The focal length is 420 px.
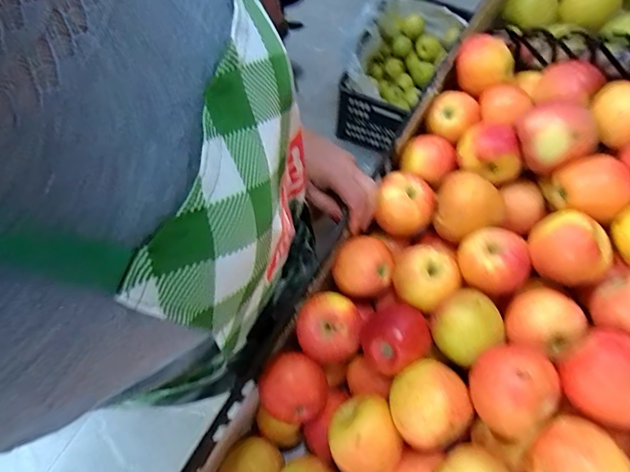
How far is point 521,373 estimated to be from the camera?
1.054ft

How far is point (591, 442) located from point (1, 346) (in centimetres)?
36.5

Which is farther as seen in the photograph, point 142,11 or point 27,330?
point 142,11

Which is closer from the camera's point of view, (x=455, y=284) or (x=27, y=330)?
(x=27, y=330)

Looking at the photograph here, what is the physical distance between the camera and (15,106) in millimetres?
165

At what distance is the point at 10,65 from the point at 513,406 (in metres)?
0.364

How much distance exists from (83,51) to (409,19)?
4.955ft

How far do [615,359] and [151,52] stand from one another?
1.199 feet

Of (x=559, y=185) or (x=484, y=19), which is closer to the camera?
(x=559, y=185)

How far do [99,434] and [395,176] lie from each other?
4.114 ft

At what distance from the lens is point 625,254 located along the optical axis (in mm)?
383

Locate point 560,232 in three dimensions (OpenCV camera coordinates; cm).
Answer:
(23.1, -0.3, 38.8)

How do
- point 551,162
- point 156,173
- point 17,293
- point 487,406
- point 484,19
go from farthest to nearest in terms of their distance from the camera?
point 484,19 → point 551,162 → point 487,406 → point 156,173 → point 17,293

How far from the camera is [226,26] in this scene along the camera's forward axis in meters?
0.231

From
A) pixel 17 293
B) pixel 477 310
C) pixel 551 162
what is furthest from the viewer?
pixel 551 162

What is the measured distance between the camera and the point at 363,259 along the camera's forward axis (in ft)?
1.453

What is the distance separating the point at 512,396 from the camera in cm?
31.8

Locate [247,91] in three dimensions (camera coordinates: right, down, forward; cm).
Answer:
(-3.8, -8.1, 23.8)

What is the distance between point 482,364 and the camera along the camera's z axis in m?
0.343

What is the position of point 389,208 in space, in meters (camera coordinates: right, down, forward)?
(0.083, -0.030, 0.465)

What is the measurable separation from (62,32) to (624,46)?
556 mm

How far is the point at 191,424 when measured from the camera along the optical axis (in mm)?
1262

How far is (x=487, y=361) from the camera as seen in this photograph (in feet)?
1.117
